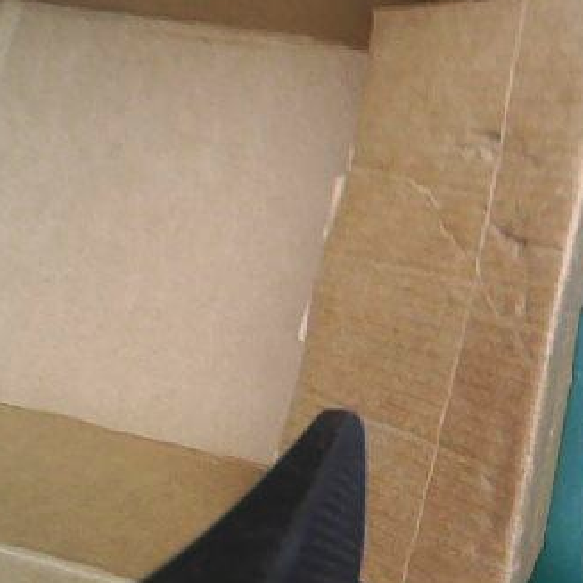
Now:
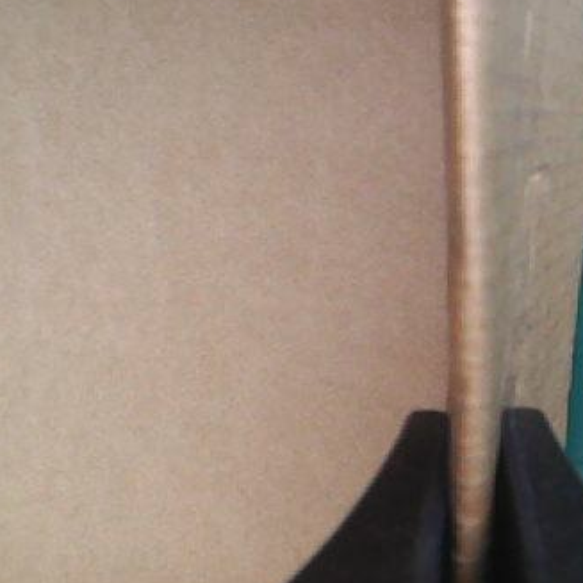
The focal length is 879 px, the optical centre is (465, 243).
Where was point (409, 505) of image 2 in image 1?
on the gripper
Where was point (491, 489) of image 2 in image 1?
on the gripper
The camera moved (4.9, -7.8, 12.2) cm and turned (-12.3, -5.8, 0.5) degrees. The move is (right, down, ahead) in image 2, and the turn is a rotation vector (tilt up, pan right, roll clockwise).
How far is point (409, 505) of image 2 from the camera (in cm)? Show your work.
Match in image 1: it moves with the camera, so can't triangulate
Estimated depth ≈ 9.1 cm
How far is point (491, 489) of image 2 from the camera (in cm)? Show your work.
Match in image 1: it moves with the camera, so can't triangulate
Estimated depth ≈ 10.4 cm
